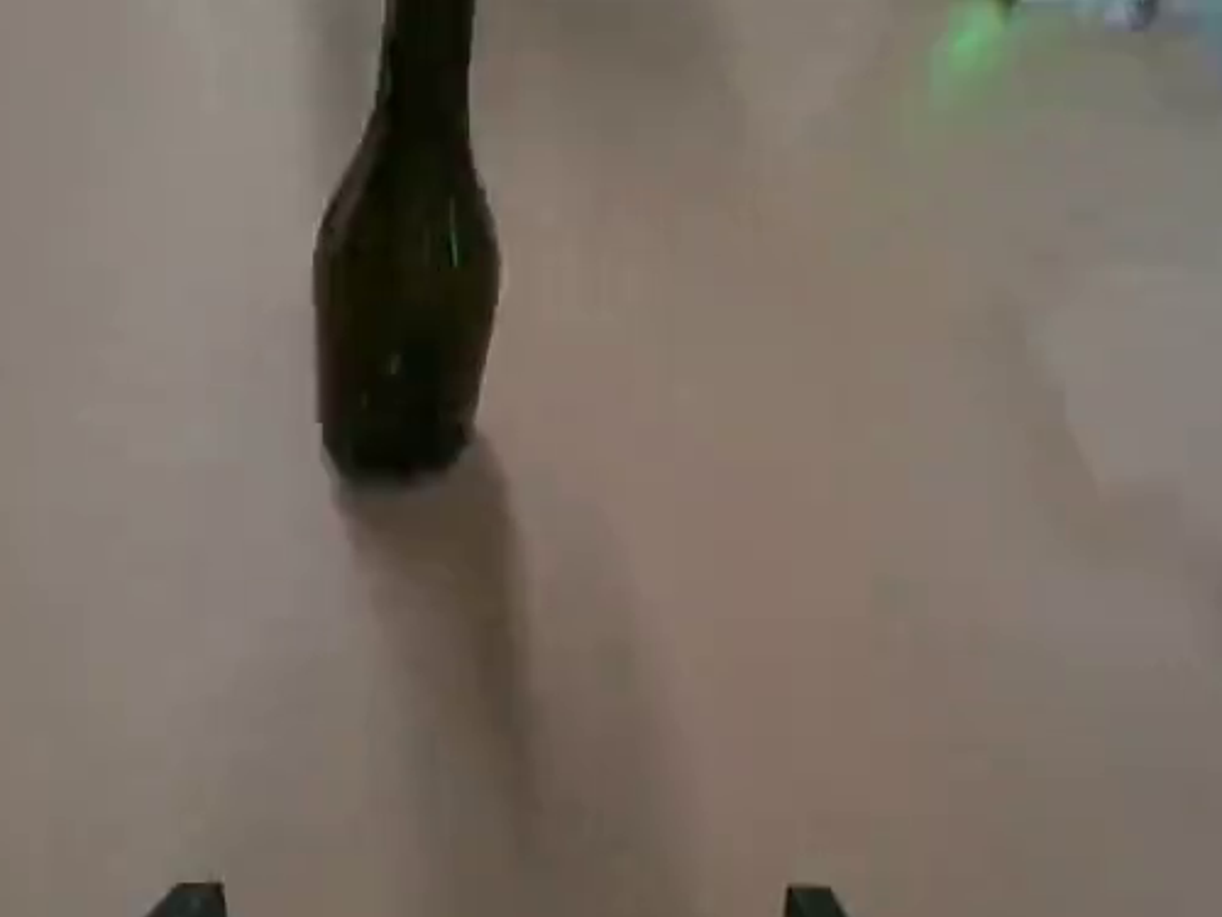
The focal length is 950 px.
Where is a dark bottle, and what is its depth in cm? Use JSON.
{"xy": [406, 267], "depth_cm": 39.6}
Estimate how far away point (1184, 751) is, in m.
0.556
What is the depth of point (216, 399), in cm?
52.4
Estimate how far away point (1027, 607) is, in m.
0.575
